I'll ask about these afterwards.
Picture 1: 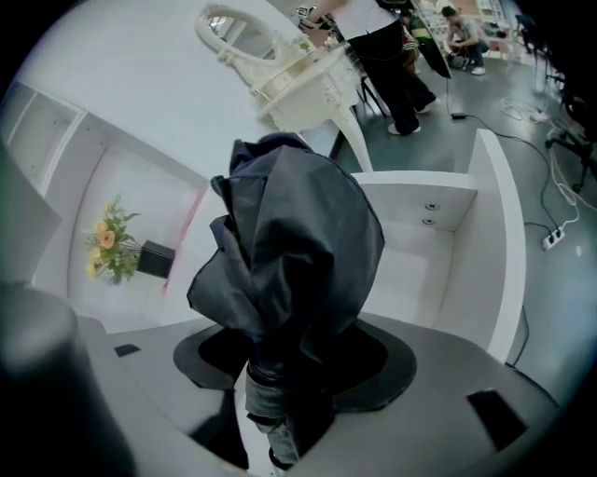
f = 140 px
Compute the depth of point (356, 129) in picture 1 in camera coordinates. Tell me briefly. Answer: Its depth is about 554 millimeters.
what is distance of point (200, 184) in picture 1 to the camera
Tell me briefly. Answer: 467 millimeters or so.
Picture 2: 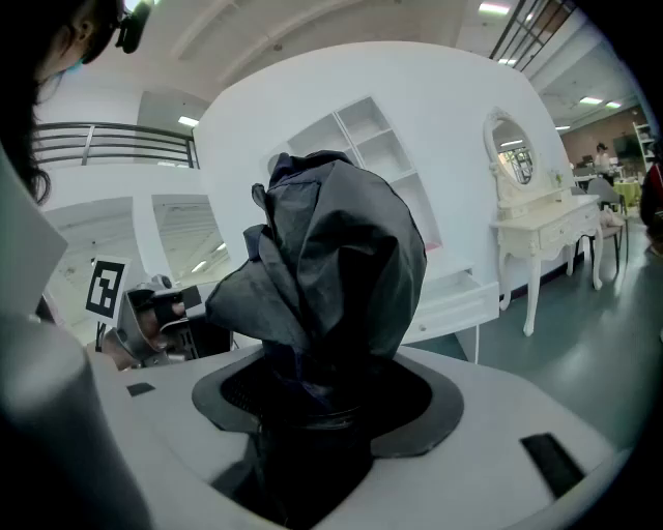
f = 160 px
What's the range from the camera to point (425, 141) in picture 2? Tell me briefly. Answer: I'd estimate 883 millimeters.
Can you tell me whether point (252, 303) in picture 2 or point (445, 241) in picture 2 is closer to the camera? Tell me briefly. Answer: Closer: point (252, 303) in picture 2
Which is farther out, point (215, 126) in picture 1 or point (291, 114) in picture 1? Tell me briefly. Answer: Point (291, 114) in picture 1, I'd say.
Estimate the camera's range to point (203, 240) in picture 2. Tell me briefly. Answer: I'd say 3133 millimeters.
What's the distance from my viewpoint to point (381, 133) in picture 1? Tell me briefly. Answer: I'd estimate 998 millimeters.
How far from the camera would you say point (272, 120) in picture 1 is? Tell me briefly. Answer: Depth: 709 millimeters.
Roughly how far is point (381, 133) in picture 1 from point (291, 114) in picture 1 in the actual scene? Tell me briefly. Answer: They're about 938 millimeters apart.
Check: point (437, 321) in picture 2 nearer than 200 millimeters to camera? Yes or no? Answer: no
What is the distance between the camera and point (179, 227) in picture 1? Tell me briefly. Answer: Maybe 505 millimeters.
